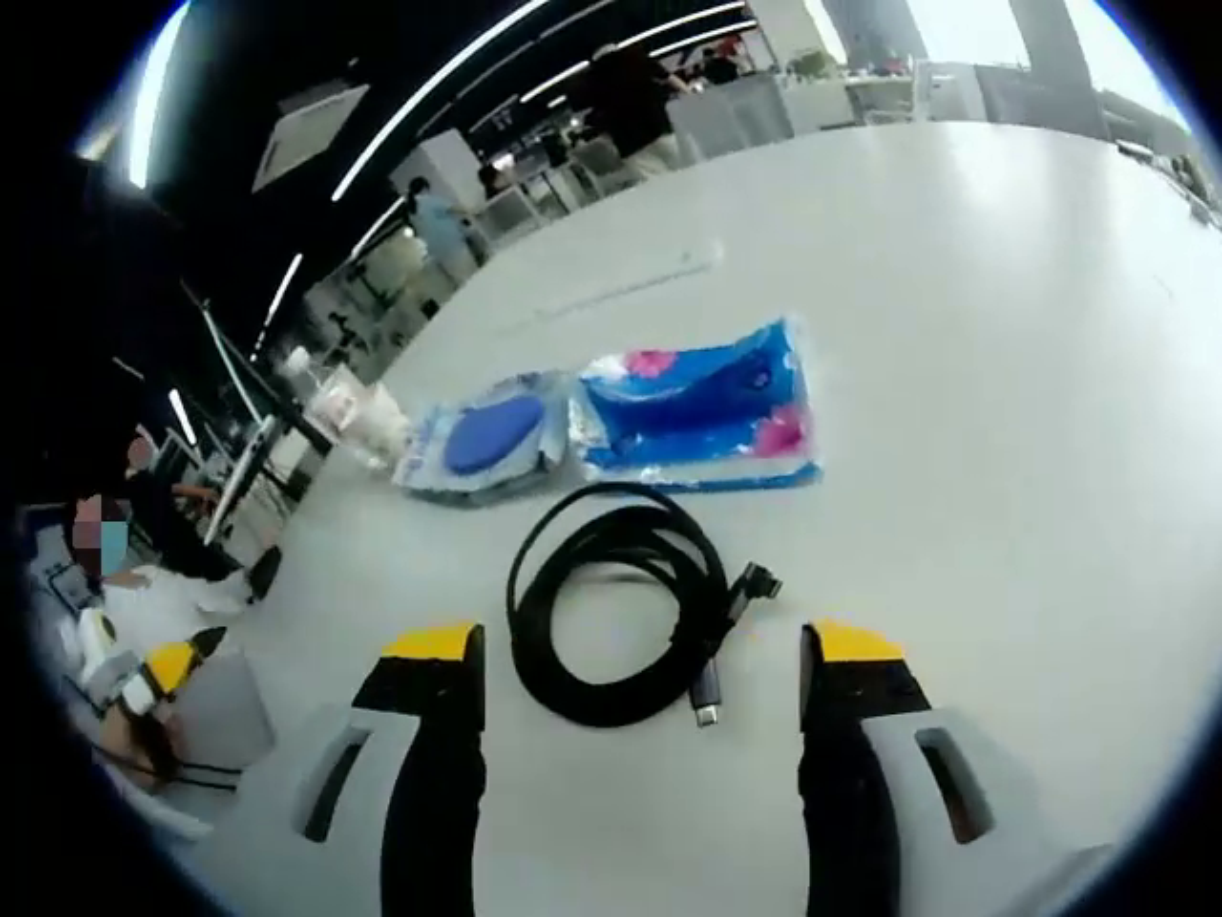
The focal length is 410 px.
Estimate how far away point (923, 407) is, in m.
0.163
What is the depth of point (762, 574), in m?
0.139
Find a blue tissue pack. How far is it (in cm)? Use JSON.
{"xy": [711, 419], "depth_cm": 21.4}
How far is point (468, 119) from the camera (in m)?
3.804
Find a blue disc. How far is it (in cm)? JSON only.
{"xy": [489, 430], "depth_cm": 31.6}
